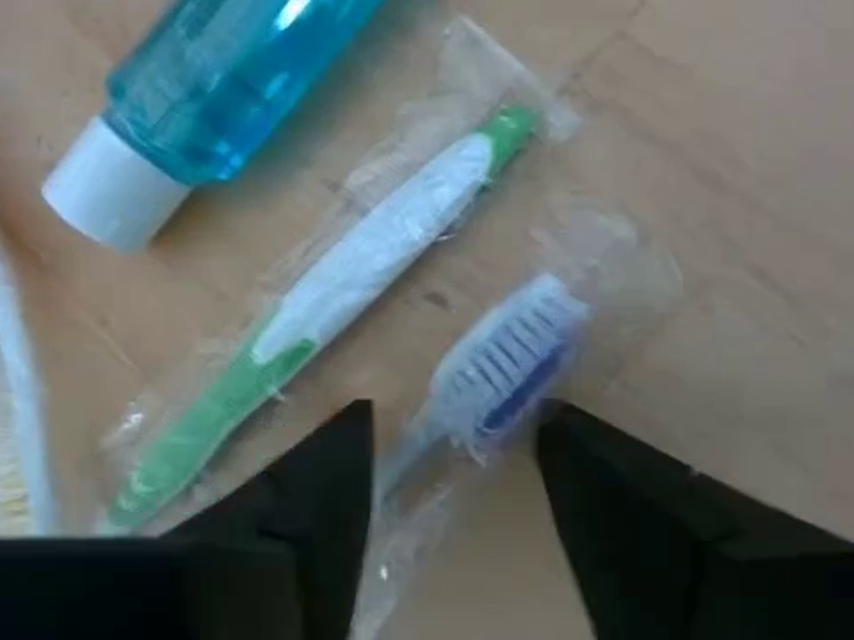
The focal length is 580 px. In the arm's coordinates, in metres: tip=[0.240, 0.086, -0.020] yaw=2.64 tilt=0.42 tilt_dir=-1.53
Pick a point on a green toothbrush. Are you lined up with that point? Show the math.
Green toothbrush: pixel (346, 283)
Where the gripper would land: (456, 420)
Gap right in the picture ≈ -0.017 m
Gap up in the picture ≈ 0.025 m
Picture right, in the arm's axes = (cos(yaw), sin(yaw)) = (cos(2.64), sin(2.64)) = (-0.877, 0.481)
Picture up, in the arm's axes = (-sin(yaw), cos(yaw)) = (-0.481, -0.877)
Move = gap right · picture right + gap up · picture up = -0.017 · (-0.877, 0.481) + 0.025 · (-0.481, -0.877) = (0.003, -0.030) m
Goal = tip + move = (0.240, 0.086) + (0.003, -0.030) = (0.243, 0.056) m
Length of the move = √(0.003² + (-0.030)²) = 0.030 m
Lined up (within 0.02 m)? 0.030 ≥ 0.02, so no
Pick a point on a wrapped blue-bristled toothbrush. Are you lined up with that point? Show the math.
Wrapped blue-bristled toothbrush: pixel (506, 363)
Where the gripper would land: (456, 420)
Gap right in the picture ≈ 0.009 m
Gap up in the picture ≈ 0.012 m
Picture right, in the arm's axes = (cos(yaw), sin(yaw)) = (cos(2.64), sin(2.64)) = (-0.877, 0.481)
Picture up, in the arm's axes = (-sin(yaw), cos(yaw)) = (-0.481, -0.877)
Move = gap right · picture right + gap up · picture up = 0.009 · (-0.877, 0.481) + 0.012 · (-0.481, -0.877) = (-0.014, -0.006) m
Goal = tip + move = (0.240, 0.086) + (-0.014, -0.006) = (0.226, 0.080) m
Length of the move = √((-0.014)² + (-0.006)²) = 0.015 m
Lined up (within 0.02 m)? 0.015 < 0.02, so yes
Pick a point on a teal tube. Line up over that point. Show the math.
Teal tube: pixel (223, 89)
Where the gripper would land: (456, 420)
Gap right in the picture ≈ -0.036 m
Gap up in the picture ≈ 0.057 m
Picture right, in the arm's axes = (cos(yaw), sin(yaw)) = (cos(2.64), sin(2.64)) = (-0.877, 0.481)
Picture up, in the arm's axes = (-sin(yaw), cos(yaw)) = (-0.481, -0.877)
Move = gap right · picture right + gap up · picture up = -0.036 · (-0.877, 0.481) + 0.057 · (-0.481, -0.877) = (0.004, -0.067) m
Goal = tip + move = (0.240, 0.086) + (0.004, -0.067) = (0.244, 0.019) m
Length of the move = √(0.004² + (-0.067)²) = 0.067 m
Lined up to begin with (within 0.02 m)? 0.067 ≥ 0.02, so no
